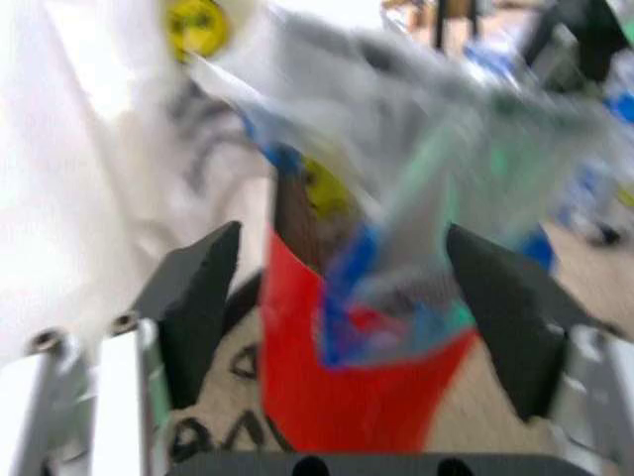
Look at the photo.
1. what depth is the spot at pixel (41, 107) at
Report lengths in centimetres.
31.8 cm
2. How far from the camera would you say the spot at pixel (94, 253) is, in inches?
14.7 in
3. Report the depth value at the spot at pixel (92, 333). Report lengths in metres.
0.383 m
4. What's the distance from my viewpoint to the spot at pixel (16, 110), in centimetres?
30.7 cm
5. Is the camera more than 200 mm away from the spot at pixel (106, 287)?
Yep
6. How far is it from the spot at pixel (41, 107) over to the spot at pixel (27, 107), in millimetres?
10 mm
